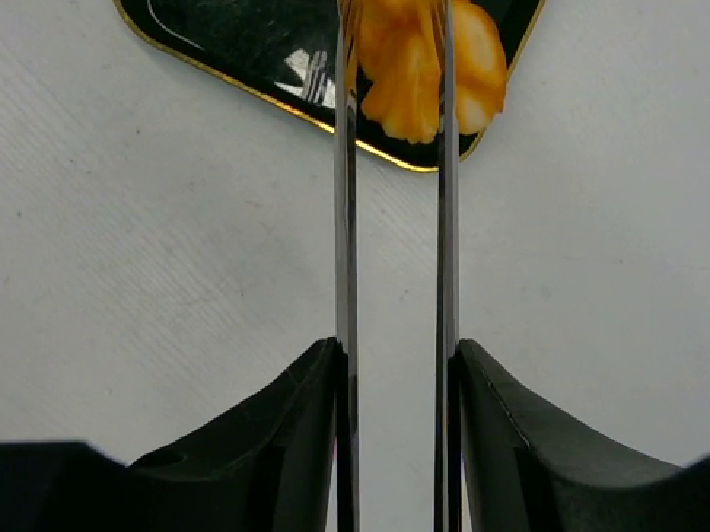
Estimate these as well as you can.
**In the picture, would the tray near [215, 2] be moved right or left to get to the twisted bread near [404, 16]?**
right

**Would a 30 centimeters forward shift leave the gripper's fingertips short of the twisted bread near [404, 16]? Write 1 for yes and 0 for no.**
0

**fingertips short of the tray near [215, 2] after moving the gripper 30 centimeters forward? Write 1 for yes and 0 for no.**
0

